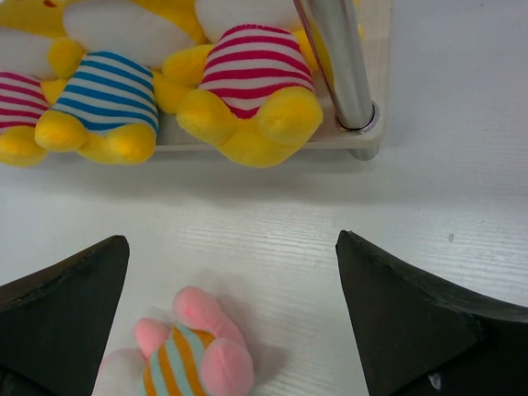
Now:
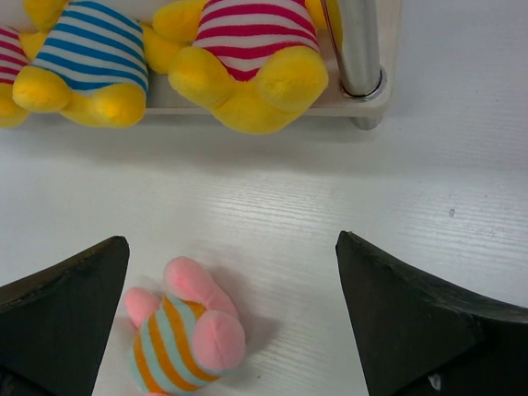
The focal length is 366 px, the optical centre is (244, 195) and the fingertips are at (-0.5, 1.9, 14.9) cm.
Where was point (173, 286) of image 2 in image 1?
[182, 315]
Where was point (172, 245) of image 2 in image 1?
[181, 275]
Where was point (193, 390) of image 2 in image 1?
out of view
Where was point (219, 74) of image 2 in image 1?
[223, 113]
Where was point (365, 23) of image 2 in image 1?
[353, 64]
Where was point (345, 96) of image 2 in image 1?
[341, 130]
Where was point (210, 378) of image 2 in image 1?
out of view
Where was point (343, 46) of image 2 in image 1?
[335, 85]
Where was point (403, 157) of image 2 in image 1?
[401, 186]
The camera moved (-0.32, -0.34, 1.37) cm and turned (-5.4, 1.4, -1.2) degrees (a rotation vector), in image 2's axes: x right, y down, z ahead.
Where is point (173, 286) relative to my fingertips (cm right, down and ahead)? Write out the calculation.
Same point in image 1: (182, 315)
Lens distortion: small
With the camera's turn undone = (182, 315) rotated by (5.4, -1.4, 1.2) degrees = (172, 277)
Shift in y = 277 - 286 = -9 px, too small to triangulate
Depth ≈ 28.1 cm
Right of the camera = (x - centre x) * depth / focal length = (173 - 244) * 28.1 / 366 = -5.5 cm
Down from the camera = (y - centre y) * depth / focal length = (286 - 195) * 28.1 / 366 = 7.0 cm
Offset = (right, down, depth) - fingertips = (-5.5, 7.0, 28.1) - (-0.5, 1.9, 14.9) = (-5.0, 5.1, 13.2) cm
Between the fingers? no
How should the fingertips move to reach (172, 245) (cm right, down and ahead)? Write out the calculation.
Same point in image 1: (181, 275)
Lens distortion: small
With the camera's turn undone = (181, 275) rotated by (5.4, -1.4, 1.2) degrees = (172, 238)
Shift in y = 238 - 245 = -7 px, too small to triangulate
Depth ≈ 35.6 cm
Right of the camera = (x - centre x) * depth / focal length = (172 - 244) * 35.6 / 366 = -7.0 cm
Down from the camera = (y - centre y) * depth / focal length = (245 - 195) * 35.6 / 366 = 4.9 cm
Offset = (right, down, depth) - fingertips = (-7.0, 4.9, 35.6) - (-0.5, 1.9, 14.9) = (-6.5, 3.0, 20.7) cm
Between the fingers? no
